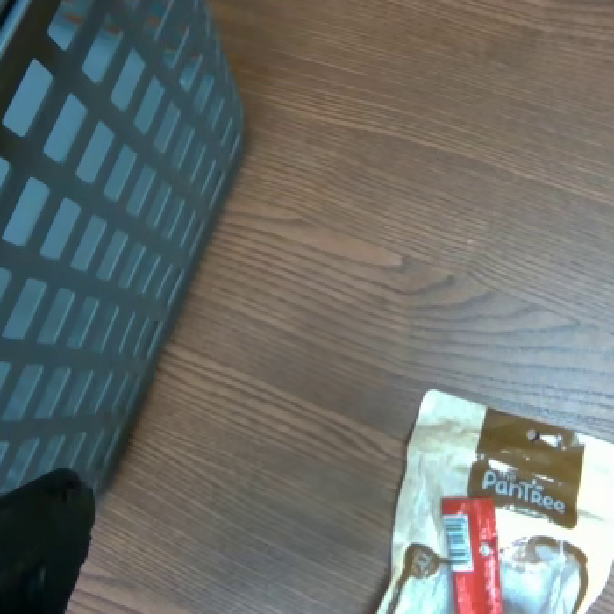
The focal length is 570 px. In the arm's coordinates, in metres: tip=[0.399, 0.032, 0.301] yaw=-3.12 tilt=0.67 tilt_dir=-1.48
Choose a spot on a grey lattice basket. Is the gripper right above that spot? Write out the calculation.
Grey lattice basket: pixel (4, 283)
Going straight down, the gripper lands at: (404, 441)
Offset right in the image ~ -0.150 m
Offset up in the image ~ 0.063 m
Image right, in the arm's axes = (cos(yaw), sin(yaw)) = (cos(-3.12), sin(-3.12)) = (-1.000, -0.022)
Image up, in the arm's axes = (-sin(yaw), cos(yaw)) = (0.022, -1.000)
Move = offset right * image right + offset up * image up = -0.150 * (-1.000, -0.022) + 0.063 * (0.022, -1.000) = (0.151, -0.060) m
New position = tip + move = (0.399, 0.032) + (0.151, -0.060) = (0.550, -0.028) m
Length of the move = sqrt(0.151**2 + (-0.060)**2) = 0.162 m
Lined up (within 0.02 m)? 0.162 >= 0.02, so no
